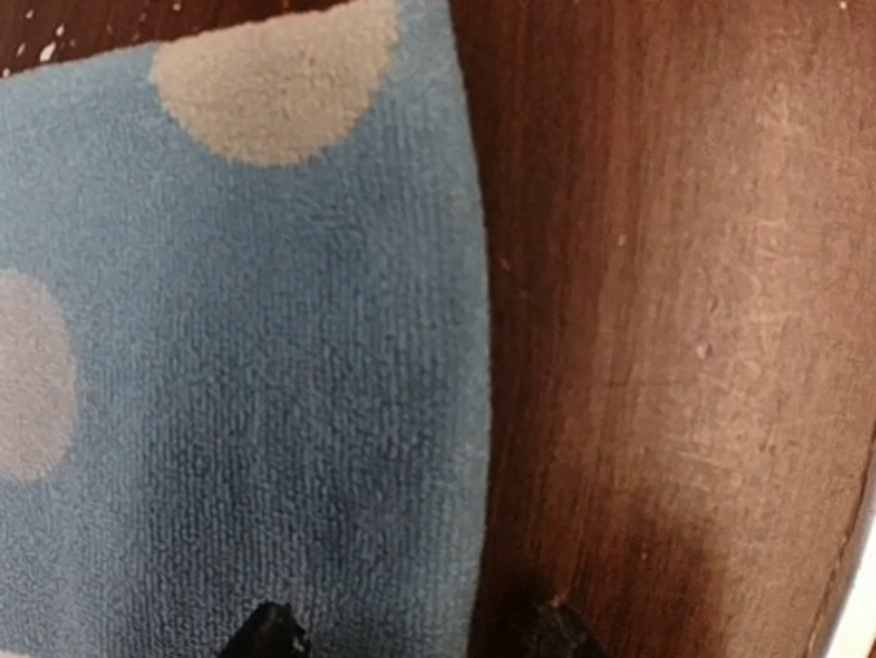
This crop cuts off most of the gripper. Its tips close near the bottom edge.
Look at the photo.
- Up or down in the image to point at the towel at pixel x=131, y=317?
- up
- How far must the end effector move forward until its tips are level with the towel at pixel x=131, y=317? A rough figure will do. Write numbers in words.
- four centimetres
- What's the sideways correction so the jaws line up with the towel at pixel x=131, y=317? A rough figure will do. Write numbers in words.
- five centimetres to the left
